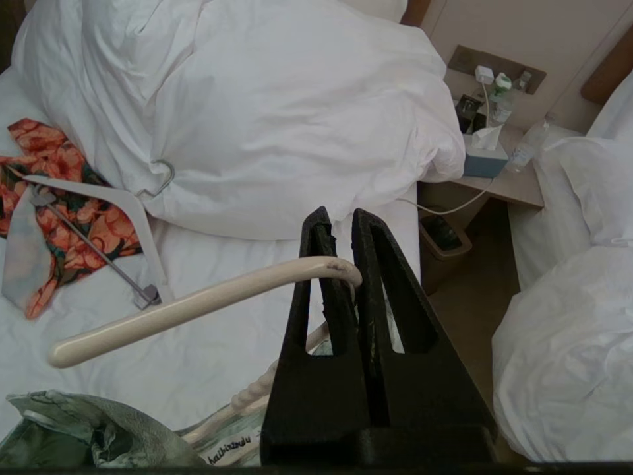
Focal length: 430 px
- Between the spot at (101, 287) and the spot at (522, 165), what's closest to the camera?
- Between the spot at (101, 287) and the spot at (522, 165), the one closer to the camera is the spot at (101, 287).
- What's the distance from my viewpoint to the spot at (158, 199)?
- As far as I can tell, the spot at (158, 199) is 34.8 inches from the camera.
- How far are the spot at (522, 165) and the spot at (158, 199) from each other?
- As the crow flies, the spot at (522, 165) to the spot at (158, 199) is 48.4 inches.
- Relative to the camera, is the spot at (602, 64) nearer than the spot at (95, 223)? Return a boolean.
- false
- the depth at the spot at (91, 78)?
- The spot at (91, 78) has a depth from the camera of 35.3 inches.
